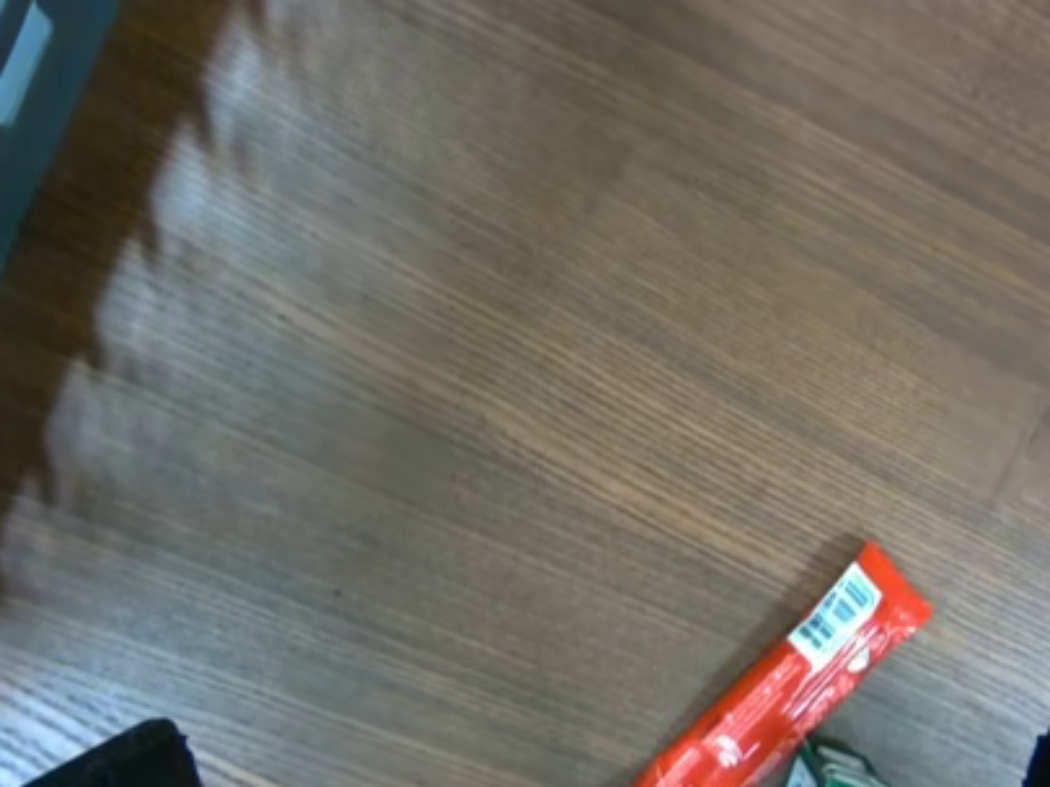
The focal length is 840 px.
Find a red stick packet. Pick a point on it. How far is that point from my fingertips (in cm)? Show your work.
Where the fingertips would meet: pixel (608, 765), depth ~ 9.5 cm
Red stick packet: pixel (870, 612), depth ~ 27.1 cm
Ahead = object depth - fingertip depth = 27.1 - 9.5 = 17.6 cm
Right of the fingertips ~ 8.3 cm
Down from the fingertips ~ 1.3 cm
Distance = sqrt(ahead**2 + right**2 + down**2) = sqrt(17.6**2 + 8.3**2 + 1.3**2) = 19.5 cm
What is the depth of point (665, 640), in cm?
26.9
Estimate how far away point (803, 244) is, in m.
0.27
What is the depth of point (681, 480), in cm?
26.6
